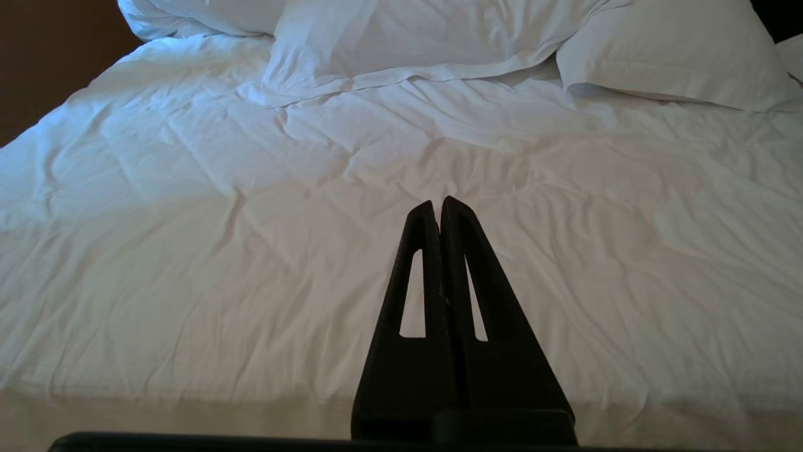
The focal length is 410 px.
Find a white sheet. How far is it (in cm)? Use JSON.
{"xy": [204, 209], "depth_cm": 59.1}
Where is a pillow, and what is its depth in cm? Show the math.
Pixel: (679, 49)
Edge pixels: (574, 35), (779, 58)
Size in pixels = sqrt((779 - 574)^2 + (58 - 35)^2) = 206 px
Real size ≈ 38.5 cm
Distance from the camera = focal length * real size / size in pixels = 410 * 38.5 / 206 = 76.6 cm
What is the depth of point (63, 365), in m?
0.442
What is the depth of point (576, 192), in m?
0.602
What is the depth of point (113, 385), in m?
0.435
